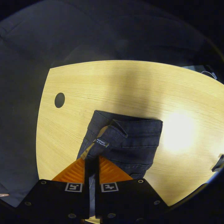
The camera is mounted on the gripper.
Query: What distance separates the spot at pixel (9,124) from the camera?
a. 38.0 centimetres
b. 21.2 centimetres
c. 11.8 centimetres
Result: b
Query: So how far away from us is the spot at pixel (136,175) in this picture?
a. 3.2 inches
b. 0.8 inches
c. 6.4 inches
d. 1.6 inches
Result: c
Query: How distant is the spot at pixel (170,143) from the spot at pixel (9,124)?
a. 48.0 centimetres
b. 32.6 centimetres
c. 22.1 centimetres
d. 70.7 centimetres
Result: a
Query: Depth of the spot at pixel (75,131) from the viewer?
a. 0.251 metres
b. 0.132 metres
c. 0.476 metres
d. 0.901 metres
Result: a
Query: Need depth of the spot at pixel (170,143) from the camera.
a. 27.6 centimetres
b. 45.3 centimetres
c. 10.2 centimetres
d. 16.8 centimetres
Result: d
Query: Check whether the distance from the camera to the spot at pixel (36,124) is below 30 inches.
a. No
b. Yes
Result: b
